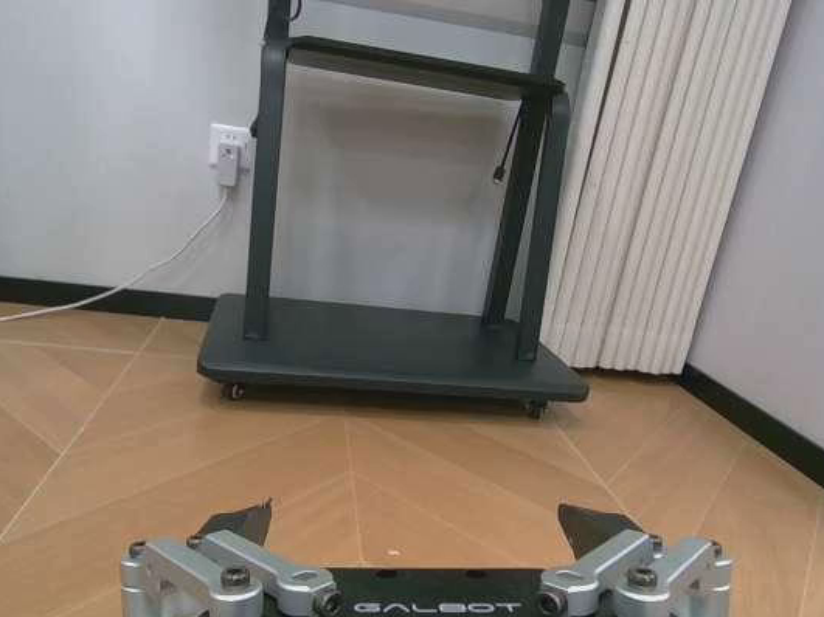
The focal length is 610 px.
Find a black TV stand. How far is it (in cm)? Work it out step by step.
Position in the image: (267, 340)
Edges: (393, 50), (393, 391)
Apparent size = 391 − 50 = 341 px
Actual size ≈ 56.1 cm
Depth = focal length × actual size / apparent size = 610 × 56.1 / 341 = 100.4 cm
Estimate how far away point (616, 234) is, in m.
1.303
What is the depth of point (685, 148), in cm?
124.7
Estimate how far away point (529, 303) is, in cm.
117.5
